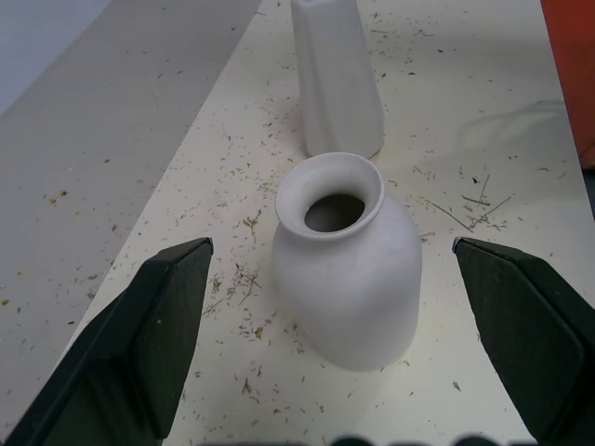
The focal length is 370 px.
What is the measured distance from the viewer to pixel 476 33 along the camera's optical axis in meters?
0.414

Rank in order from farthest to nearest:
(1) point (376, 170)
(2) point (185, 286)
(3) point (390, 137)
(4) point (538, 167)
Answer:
(3) point (390, 137)
(4) point (538, 167)
(1) point (376, 170)
(2) point (185, 286)

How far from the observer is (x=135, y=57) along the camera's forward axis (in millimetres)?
582

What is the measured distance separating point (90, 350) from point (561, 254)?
0.281m

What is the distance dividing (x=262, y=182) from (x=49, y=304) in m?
0.221

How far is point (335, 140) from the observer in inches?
12.15

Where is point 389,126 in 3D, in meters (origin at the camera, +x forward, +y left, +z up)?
(0.355, -0.089, 0.097)

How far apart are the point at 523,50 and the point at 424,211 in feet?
0.782

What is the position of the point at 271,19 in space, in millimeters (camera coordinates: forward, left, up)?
(541, 40, 309)

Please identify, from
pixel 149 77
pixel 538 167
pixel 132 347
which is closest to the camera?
pixel 132 347

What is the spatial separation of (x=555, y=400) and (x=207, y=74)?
1.703ft

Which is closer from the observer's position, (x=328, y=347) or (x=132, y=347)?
(x=132, y=347)

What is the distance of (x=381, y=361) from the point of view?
0.719ft

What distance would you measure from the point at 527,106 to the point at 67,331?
0.449 meters

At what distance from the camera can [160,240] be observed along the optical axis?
33.8 cm

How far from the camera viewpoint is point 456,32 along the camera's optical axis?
0.424 metres

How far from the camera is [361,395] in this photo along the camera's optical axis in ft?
0.735

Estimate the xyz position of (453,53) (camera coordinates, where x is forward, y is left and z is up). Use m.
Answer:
(0.402, -0.173, 0.193)

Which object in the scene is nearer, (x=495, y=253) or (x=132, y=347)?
(x=132, y=347)

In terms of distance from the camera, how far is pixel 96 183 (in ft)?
1.350

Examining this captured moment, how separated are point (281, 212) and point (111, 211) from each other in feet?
0.969

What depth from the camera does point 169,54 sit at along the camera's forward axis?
1.830 ft

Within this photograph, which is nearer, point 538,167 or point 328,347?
point 328,347
